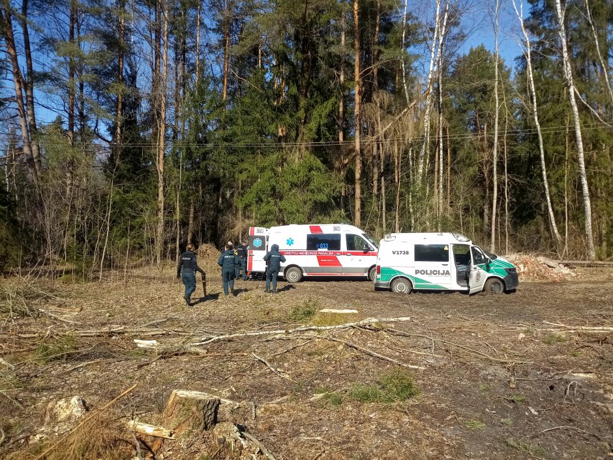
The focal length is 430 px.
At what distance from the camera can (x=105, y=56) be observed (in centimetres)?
2458

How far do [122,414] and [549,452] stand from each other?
469 centimetres

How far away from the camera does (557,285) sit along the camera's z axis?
639 inches

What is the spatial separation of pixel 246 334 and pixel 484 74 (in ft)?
97.6

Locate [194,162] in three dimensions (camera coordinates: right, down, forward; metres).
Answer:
(-7.61, -4.59, 29.33)

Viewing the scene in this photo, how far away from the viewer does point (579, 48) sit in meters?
26.0

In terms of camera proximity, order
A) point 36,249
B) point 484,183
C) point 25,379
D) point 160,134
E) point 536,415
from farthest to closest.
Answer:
point 484,183
point 160,134
point 36,249
point 25,379
point 536,415

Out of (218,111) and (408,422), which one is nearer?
(408,422)

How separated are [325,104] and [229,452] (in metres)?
23.3

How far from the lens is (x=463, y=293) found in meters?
14.1

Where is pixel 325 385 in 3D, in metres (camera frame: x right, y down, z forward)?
(0.27, 2.20, 6.15)

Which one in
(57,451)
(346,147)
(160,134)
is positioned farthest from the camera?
(346,147)

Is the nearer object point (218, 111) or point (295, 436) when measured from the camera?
point (295, 436)

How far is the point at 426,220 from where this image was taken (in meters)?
21.7

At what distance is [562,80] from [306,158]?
15596 mm

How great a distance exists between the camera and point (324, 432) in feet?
15.7

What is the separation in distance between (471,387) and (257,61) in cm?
2880

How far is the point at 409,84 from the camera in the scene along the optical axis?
27953 mm

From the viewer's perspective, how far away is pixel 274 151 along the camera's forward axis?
2628 cm

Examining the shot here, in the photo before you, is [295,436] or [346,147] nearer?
[295,436]

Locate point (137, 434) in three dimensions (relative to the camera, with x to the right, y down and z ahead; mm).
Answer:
(-1838, 2218, 4711)

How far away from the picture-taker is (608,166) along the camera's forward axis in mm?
24328

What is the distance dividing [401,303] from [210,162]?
803 inches
